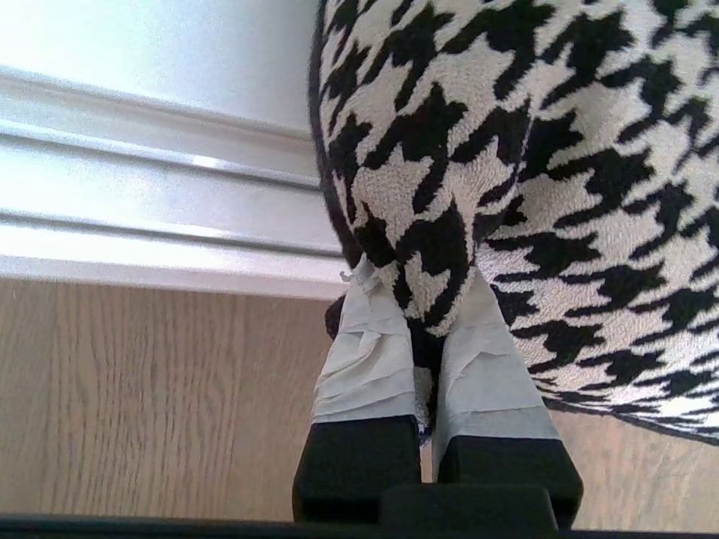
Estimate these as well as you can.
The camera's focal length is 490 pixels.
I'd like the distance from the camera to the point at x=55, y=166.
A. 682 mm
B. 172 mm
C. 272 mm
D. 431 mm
C.
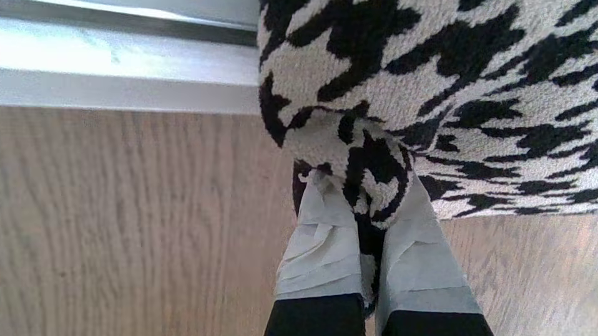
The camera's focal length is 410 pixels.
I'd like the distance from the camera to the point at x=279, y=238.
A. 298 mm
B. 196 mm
A.
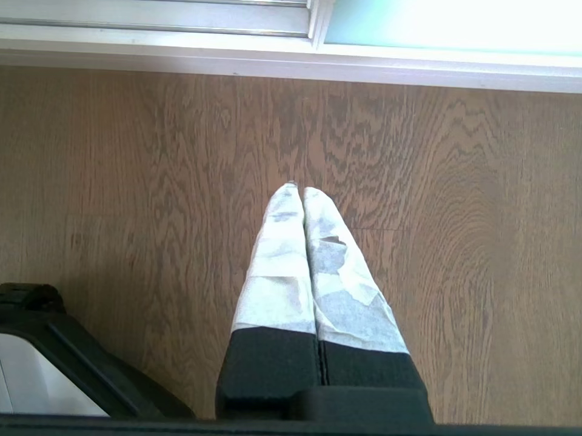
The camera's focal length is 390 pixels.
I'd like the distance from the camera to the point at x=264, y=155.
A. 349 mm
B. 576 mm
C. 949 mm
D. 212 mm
B.
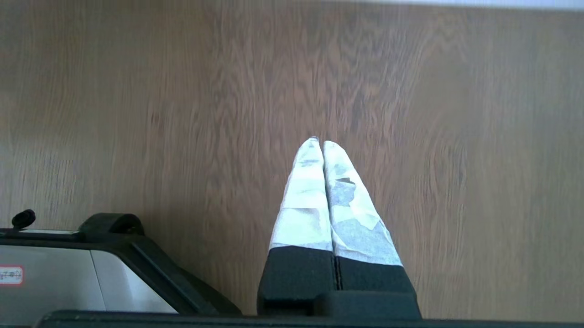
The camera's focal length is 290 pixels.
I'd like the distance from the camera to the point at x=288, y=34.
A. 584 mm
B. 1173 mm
A.
